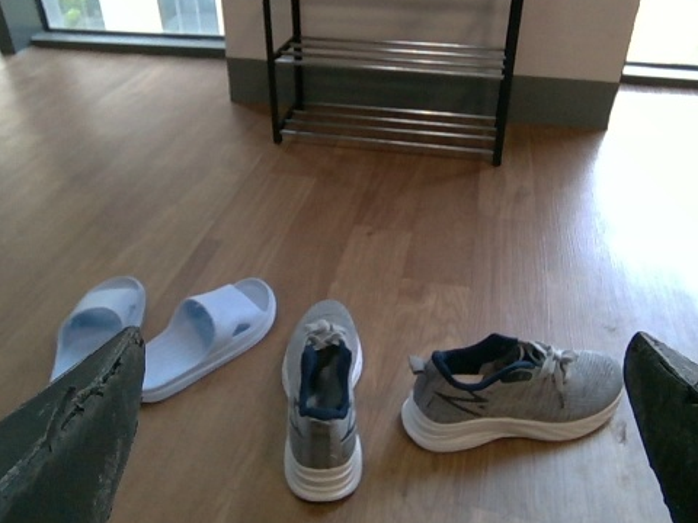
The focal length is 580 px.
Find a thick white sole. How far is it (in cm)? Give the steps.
Position in the image: (335, 483)
Edge pixels: (285, 471), (361, 468)
Size in the image = √((361 - 285)² + (471 - 468)²) = 76 px
Actual size ≈ 7.9 cm
Distance = focal length · actual size / size in the image = 580 · 7.9 / 76 = 60.3 cm
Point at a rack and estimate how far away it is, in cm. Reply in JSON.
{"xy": [400, 127], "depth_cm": 136.3}
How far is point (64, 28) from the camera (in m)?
2.010
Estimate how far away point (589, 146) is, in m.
1.265
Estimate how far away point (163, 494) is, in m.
0.610
